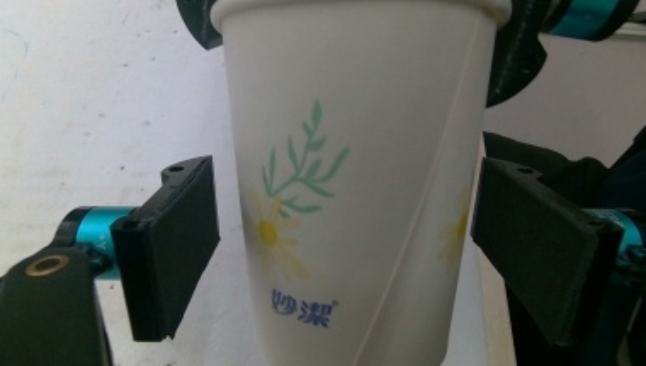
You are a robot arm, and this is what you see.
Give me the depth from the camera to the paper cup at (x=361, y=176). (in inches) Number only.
2.7
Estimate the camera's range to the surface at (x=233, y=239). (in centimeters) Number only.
19.2
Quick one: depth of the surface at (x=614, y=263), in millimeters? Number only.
67
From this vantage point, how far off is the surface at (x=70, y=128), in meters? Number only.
0.227
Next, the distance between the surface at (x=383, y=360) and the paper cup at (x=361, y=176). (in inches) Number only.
1.7
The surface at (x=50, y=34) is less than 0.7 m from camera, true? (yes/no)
Yes
